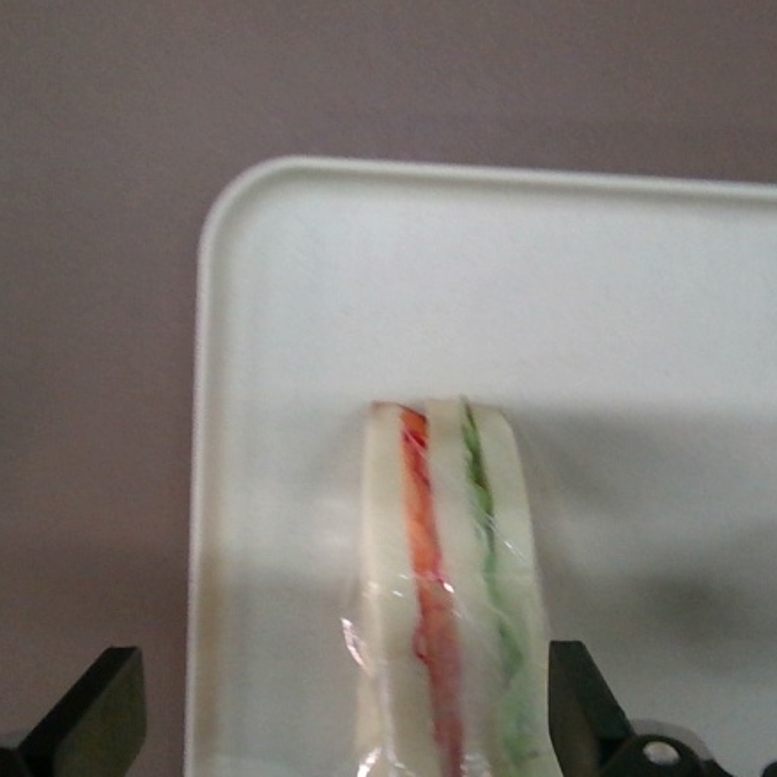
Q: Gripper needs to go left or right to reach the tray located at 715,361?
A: right
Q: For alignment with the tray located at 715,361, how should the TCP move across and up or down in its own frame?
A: right 118 mm; up 55 mm
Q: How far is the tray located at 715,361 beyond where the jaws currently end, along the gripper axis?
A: 68 mm
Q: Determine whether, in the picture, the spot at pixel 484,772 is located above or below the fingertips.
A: below
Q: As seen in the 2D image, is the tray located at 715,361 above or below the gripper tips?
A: above
